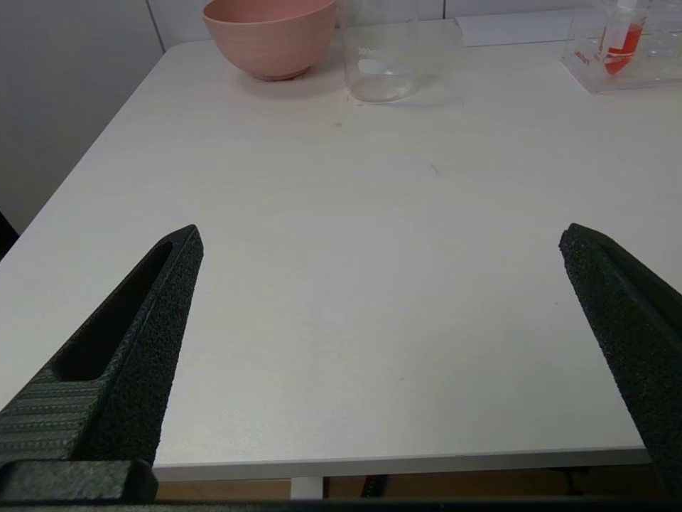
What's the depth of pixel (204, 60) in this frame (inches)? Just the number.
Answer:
22.2
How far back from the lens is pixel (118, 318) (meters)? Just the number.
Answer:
0.087
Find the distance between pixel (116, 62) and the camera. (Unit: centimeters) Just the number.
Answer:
68.1
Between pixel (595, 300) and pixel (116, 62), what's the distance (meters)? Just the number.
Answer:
0.758
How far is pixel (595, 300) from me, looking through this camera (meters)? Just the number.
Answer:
0.105
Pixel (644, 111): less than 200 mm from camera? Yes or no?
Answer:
no
